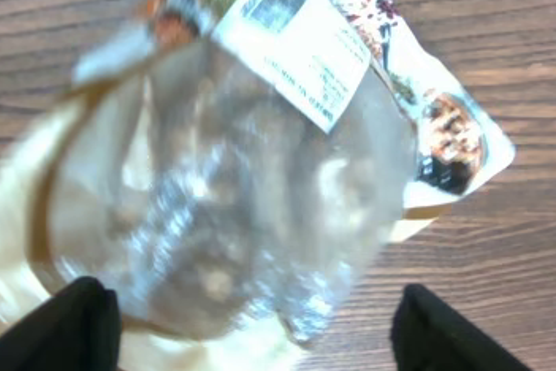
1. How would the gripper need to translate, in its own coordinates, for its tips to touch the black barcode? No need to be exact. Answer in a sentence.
In the end effector's own frame, reaching the black barcode takes a move of 1 cm to the right, 3 cm up and 9 cm forward.
